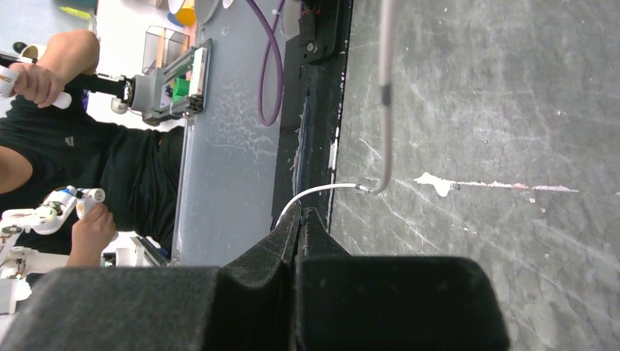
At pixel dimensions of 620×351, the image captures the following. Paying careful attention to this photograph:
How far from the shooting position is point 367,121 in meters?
0.333

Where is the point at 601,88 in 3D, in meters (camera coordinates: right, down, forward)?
(0.173, -0.052, 0.190)

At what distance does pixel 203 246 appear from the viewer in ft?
2.077

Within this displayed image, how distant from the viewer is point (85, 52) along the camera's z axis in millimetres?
840

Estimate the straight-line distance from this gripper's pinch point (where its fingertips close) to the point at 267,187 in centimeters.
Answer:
32.1

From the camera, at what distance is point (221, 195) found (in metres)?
0.589

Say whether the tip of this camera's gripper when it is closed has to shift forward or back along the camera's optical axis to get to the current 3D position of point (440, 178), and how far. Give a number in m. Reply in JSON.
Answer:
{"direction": "forward", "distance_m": 0.115}

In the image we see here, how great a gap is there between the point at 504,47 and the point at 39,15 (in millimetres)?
2902

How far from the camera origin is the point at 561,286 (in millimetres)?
195

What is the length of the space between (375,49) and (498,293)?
0.826 feet

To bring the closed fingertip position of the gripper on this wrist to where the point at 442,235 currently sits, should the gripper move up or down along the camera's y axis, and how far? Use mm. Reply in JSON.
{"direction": "down", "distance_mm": 31}

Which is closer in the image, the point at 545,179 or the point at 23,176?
the point at 545,179

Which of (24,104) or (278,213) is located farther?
(24,104)

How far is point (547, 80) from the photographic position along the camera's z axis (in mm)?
211

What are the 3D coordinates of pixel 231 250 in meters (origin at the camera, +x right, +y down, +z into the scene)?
(-0.143, 0.130, 0.538)

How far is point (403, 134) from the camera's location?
29.6cm

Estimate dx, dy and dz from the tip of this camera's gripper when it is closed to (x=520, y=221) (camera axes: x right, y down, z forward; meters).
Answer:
(0.146, 0.014, 0.067)

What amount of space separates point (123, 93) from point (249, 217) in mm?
716

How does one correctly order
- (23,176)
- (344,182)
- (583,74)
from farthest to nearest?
(23,176) → (344,182) → (583,74)

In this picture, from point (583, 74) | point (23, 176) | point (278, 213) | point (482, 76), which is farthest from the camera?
point (23, 176)

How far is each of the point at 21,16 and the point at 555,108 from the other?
2.955 m

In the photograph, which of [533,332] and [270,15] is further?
[270,15]

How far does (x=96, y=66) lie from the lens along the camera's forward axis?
34.87 inches

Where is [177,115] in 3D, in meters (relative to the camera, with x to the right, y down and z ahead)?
(-0.365, -0.155, 0.834)

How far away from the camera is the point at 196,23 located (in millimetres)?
813

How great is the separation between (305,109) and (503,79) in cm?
23.4

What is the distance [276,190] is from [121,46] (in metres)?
2.443
